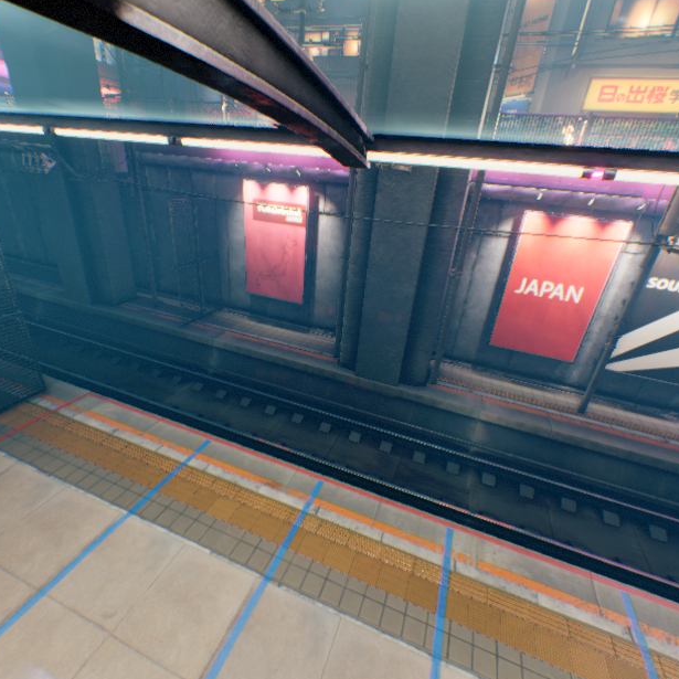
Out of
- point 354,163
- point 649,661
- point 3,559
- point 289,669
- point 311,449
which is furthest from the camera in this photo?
point 311,449

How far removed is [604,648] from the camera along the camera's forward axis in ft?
17.7

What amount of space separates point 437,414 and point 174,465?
308 inches

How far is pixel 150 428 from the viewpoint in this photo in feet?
29.6

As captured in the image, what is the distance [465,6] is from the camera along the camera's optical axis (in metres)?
7.67

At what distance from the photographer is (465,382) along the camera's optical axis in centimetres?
1236

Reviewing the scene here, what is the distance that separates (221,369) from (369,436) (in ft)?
20.9

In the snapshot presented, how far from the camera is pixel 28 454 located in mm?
7938

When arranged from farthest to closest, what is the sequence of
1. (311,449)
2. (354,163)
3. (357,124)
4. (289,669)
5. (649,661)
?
1. (311,449)
2. (649,661)
3. (289,669)
4. (354,163)
5. (357,124)

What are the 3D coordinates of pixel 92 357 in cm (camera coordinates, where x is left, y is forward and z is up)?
(995, 1423, -72)

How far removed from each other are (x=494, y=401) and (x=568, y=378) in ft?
10.4

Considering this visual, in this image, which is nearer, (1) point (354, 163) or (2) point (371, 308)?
(1) point (354, 163)

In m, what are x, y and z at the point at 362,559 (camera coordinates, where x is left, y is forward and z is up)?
(-0.42, 6.38, -4.00)

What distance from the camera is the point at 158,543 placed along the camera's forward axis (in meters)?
6.31

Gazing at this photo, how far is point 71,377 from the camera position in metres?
12.5

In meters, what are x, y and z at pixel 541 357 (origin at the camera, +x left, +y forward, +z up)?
(-7.11, 12.40, -0.63)

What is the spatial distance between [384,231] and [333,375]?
5209mm

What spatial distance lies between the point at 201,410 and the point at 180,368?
2450mm

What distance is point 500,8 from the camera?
308 inches

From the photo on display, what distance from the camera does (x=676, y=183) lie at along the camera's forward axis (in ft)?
9.99

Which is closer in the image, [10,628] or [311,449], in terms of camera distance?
[10,628]

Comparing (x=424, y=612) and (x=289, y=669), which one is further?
(x=424, y=612)

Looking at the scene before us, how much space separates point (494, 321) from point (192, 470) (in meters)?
10.0
